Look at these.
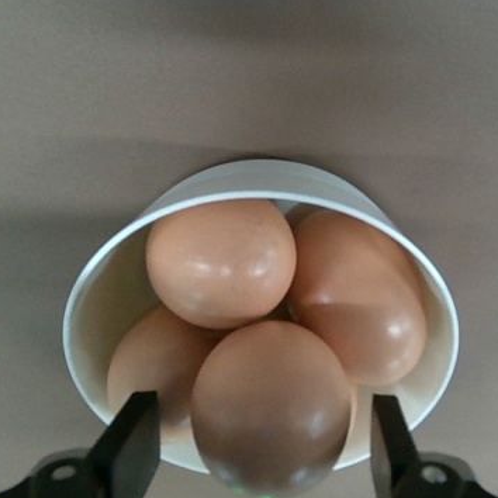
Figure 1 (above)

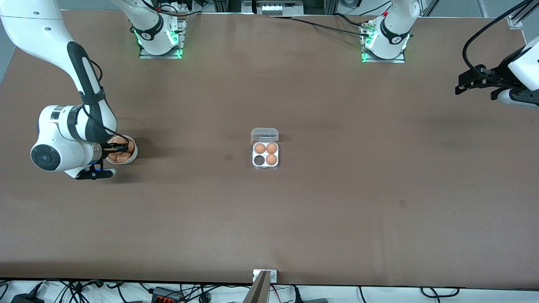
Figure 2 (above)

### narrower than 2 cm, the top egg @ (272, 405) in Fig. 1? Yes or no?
No.

